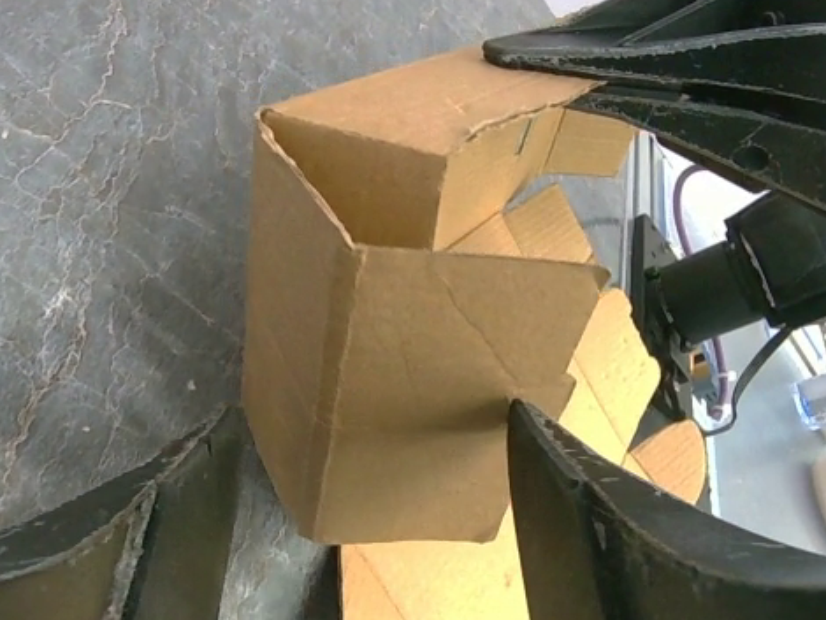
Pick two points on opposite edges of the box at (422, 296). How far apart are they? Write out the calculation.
True size ≈ 7.9 cm
Edge pixels: (248, 286), (595, 307)
Size in pixels = √((595 - 248)² + (307 - 286)²) = 348 px
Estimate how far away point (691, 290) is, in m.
0.48
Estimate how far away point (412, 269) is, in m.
0.12
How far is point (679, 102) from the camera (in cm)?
19.1
